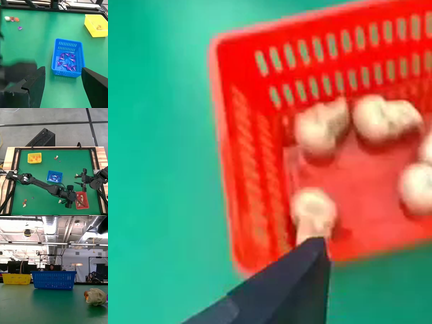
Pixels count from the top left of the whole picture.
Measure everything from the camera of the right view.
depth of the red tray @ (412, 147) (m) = 0.231
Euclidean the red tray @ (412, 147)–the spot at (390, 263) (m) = 0.061
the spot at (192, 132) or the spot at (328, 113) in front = spot at (328, 113)
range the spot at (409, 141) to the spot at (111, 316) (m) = 0.167
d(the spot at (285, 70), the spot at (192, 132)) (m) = 0.069
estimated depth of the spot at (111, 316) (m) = 0.236
